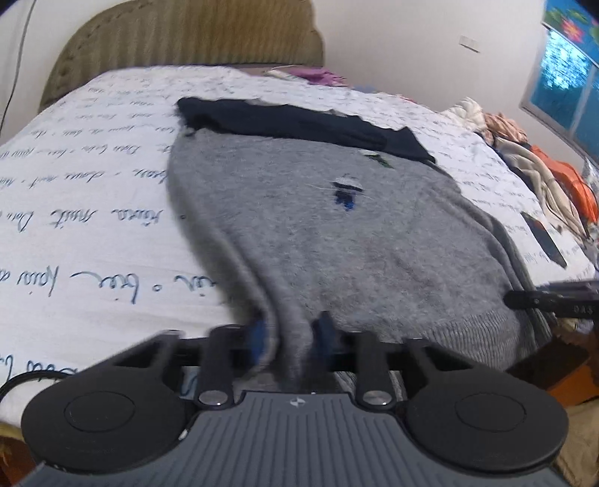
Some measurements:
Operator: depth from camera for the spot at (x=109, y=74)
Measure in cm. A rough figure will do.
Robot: about 56 centimeters
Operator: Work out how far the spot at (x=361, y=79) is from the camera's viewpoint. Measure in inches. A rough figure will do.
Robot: about 81 inches
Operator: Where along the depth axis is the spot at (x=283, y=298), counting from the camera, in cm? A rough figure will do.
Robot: about 15 centimeters
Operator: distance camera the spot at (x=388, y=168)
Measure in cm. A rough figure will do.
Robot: about 38 centimeters
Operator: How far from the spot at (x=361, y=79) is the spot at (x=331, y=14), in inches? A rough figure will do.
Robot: about 26 inches
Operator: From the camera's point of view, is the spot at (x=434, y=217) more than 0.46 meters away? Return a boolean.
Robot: false
